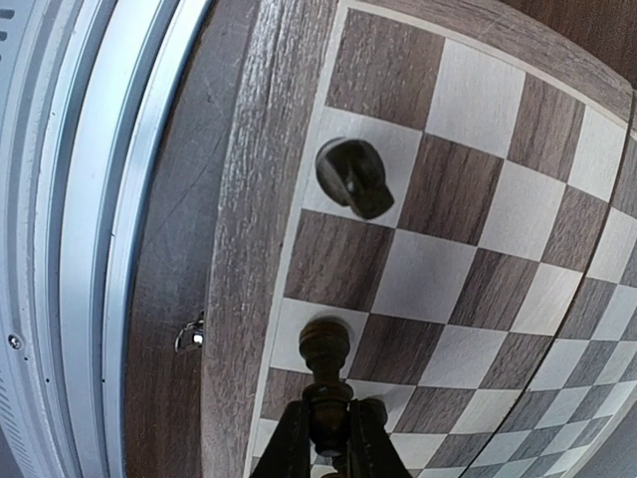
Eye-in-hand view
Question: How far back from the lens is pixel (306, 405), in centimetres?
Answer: about 8.7 cm

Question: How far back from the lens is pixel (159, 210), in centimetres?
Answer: about 12.2 cm

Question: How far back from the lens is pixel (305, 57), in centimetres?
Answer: about 8.6 cm

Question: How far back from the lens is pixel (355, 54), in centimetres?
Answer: about 8.6 cm

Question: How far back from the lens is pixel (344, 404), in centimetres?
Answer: about 8.8 cm

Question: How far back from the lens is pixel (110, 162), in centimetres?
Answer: about 11.4 cm

